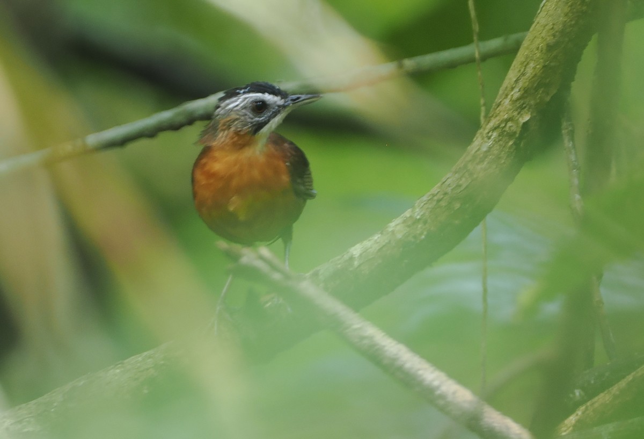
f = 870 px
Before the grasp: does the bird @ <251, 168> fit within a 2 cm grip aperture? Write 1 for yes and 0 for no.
0
